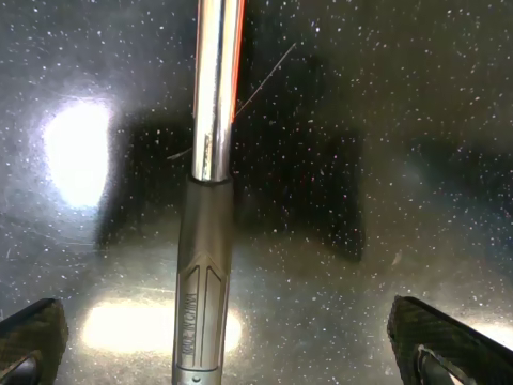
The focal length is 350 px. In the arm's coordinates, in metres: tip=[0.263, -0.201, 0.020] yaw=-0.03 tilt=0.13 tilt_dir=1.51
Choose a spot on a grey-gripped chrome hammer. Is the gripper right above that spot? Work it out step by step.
Grey-gripped chrome hammer: at (205, 268)
Spot straight below the gripper: (229, 293)
Offset right in the picture ~ -0.007 m
Offset up in the picture ~ 0.009 m
Picture right, in the arm's axes = (cos(yaw), sin(yaw)) = (cos(-0.03), sin(-0.03)) = (1.000, -0.030)
Picture up, in the arm's axes = (-sin(yaw), cos(yaw)) = (0.030, 1.000)
Move = offset right * picture right + offset up * picture up = -0.007 * (1.000, -0.030) + 0.009 * (0.030, 1.000) = (-0.007, 0.009) m
Goal = tip + move = (0.263, -0.201) + (-0.007, 0.009) = (0.256, -0.192) m
Distance to move = sqrt((-0.007)**2 + 0.009**2) = 0.011 m
Lined up (within 0.02 m)? 0.011 < 0.02, so yes
